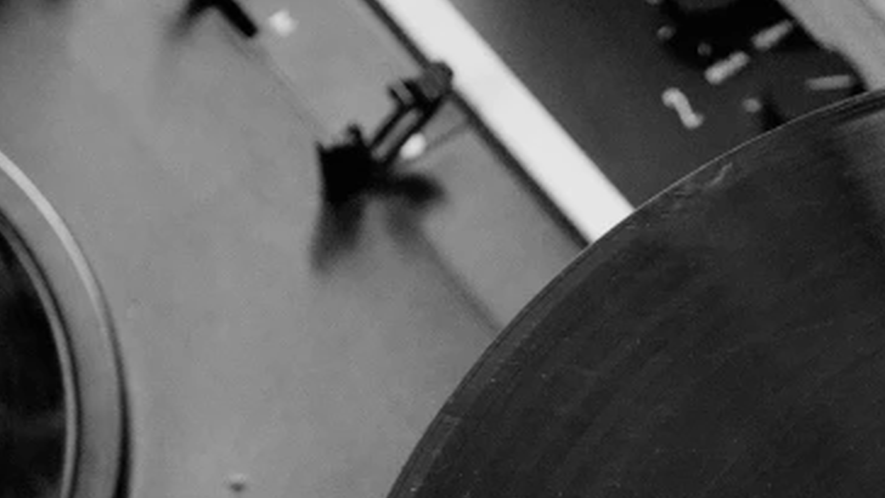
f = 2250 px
Prompt: Report the longest visible dimension of the switch lever near (385, 137). Give it in millimeters.
Response: 38 millimeters.

Prompt: Does the switch lever near (385, 137) have a width larger than 30 millimeters?
Response: No.

